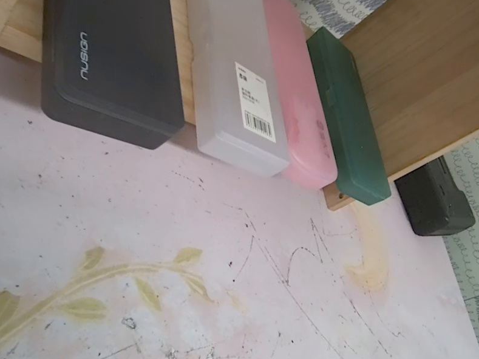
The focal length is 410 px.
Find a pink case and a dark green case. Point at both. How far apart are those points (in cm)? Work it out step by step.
Pink case: at (291, 100), depth ≈ 35.9 cm
Dark green case: at (346, 115), depth ≈ 43.4 cm
Difference in the image plane ≈ 6.0 cm
Depth difference = 43.4 − 35.9 = 7.5 cm
Total distance = √(difference in the image plane² + depth difference²) = √(6.0² + 7.5²) = 9.6 cm
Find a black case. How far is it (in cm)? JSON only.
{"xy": [111, 12], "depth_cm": 22.5}
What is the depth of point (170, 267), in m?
0.302
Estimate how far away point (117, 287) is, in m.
0.263
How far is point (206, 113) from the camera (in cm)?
27.3
